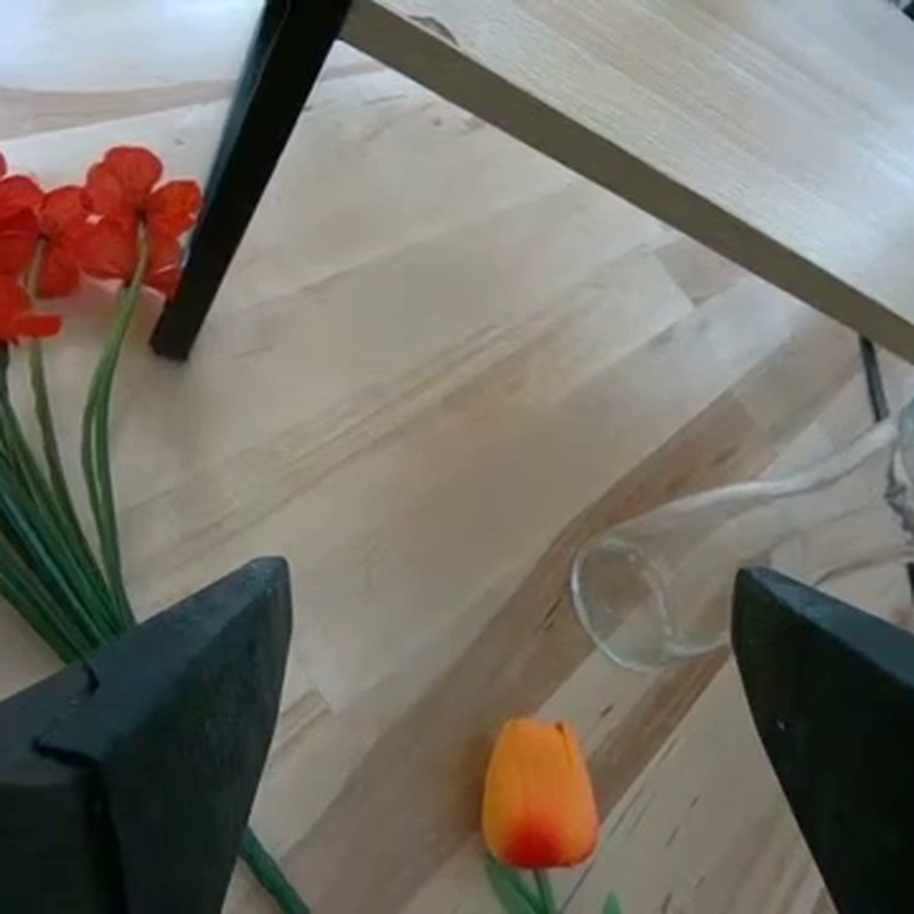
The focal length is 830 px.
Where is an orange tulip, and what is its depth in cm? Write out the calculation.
Location: (536, 785)
Endpoints: (486, 794), (590, 794)
Apparent size = 590 − 486 = 104 px
Real size ≈ 3.2 cm
Distance = focal length × real size ÷ apparent size = 830 × 3.2 ÷ 104 = 25.5 cm
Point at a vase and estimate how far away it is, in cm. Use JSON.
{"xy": [910, 493], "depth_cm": 23.6}
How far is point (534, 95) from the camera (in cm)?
18.0
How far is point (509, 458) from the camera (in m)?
0.336
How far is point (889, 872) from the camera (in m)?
0.076
